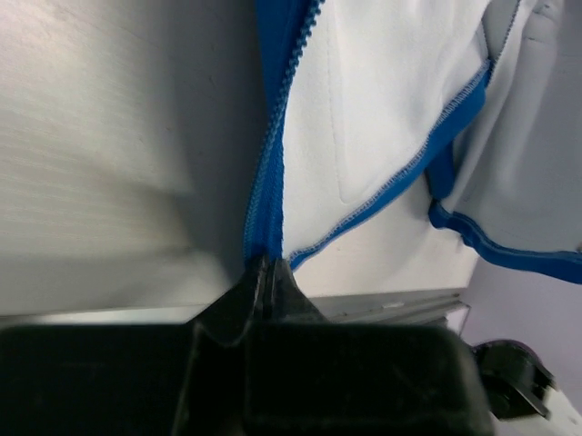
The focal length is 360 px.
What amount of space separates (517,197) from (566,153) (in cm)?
4.8

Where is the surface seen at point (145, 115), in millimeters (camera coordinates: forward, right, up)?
(120, -47, 36)

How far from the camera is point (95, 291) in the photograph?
127 mm

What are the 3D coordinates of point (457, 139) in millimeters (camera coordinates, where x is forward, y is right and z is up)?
(332, 162, 77)

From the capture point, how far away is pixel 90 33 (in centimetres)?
10.0

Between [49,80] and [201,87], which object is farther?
[201,87]

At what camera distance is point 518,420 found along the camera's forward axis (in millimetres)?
434

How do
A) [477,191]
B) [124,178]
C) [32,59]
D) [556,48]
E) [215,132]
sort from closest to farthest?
[32,59] → [124,178] → [215,132] → [556,48] → [477,191]

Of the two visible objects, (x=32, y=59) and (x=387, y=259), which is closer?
(x=32, y=59)

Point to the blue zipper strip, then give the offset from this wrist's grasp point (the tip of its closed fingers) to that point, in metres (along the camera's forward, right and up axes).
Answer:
(272, 153), offset (-0.028, 0.001, 0.040)

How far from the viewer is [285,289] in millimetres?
101

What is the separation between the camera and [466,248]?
57.6 cm

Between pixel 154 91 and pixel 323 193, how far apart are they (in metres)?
0.090

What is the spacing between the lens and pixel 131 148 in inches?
4.73

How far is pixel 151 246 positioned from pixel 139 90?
57mm

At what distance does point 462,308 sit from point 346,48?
0.711 meters

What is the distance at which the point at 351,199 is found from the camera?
199 mm

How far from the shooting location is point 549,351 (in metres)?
0.669
